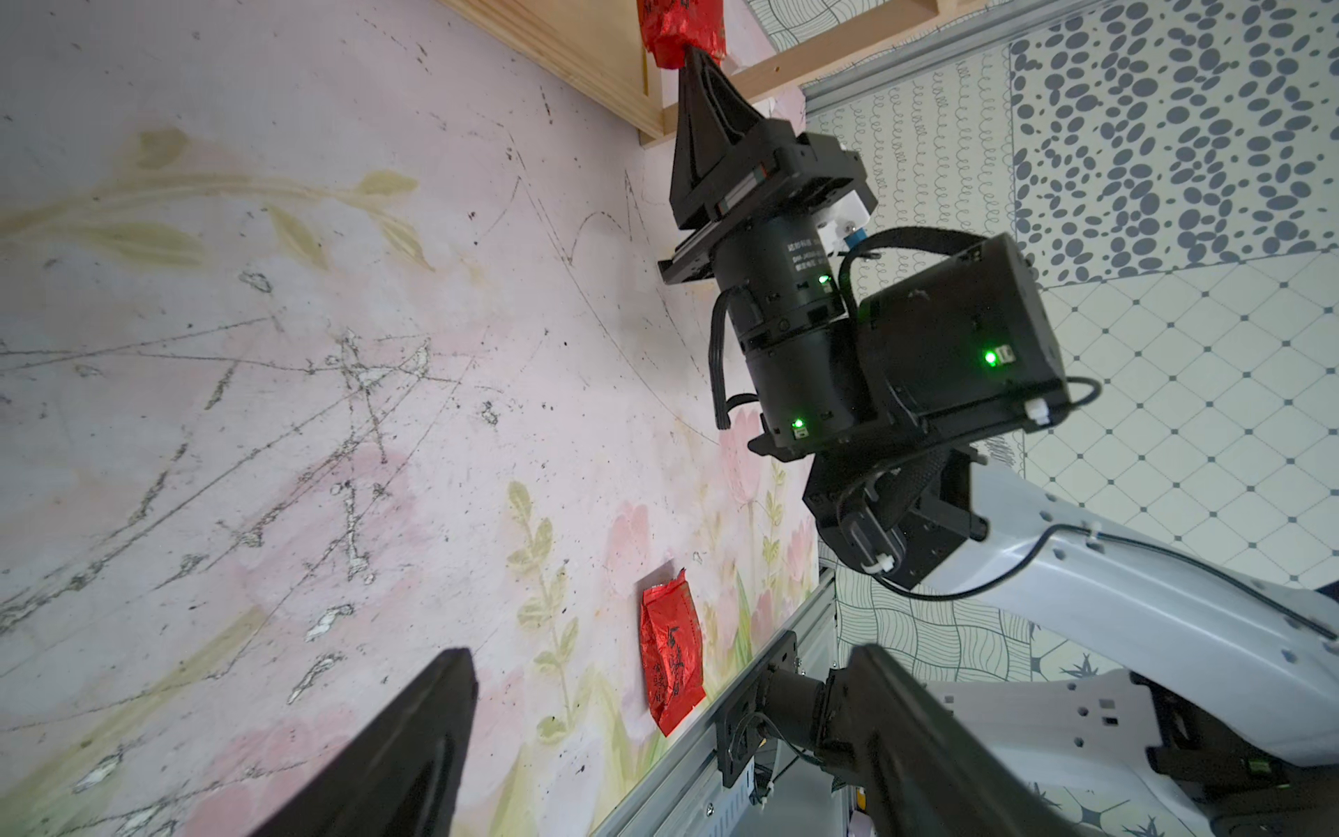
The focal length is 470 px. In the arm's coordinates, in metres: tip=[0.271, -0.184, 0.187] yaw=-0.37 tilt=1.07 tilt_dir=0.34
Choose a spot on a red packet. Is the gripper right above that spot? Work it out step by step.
Red packet: at (671, 632)
Spot straight below the gripper: (327, 576)
Offset right in the image ≈ 0.227 m
Offset up in the image ≈ -0.071 m
Image right, in the arm's axes = (cos(yaw), sin(yaw)) = (cos(-0.37), sin(-0.37)) = (0.932, -0.362)
Image up, in the arm's axes = (-sin(yaw), cos(yaw)) = (0.362, 0.932)
Move = offset right × image right + offset up × image up = 0.227 × (0.932, -0.362) + (-0.071) × (0.362, 0.932) = (0.186, -0.148) m
New position = tip + move = (0.271, -0.184) + (0.186, -0.148) = (0.457, -0.332) m
Distance to move = √(0.186² + (-0.148)²) = 0.238 m
Lined up (within 0.02 m)? 0.238 ≥ 0.02, so no
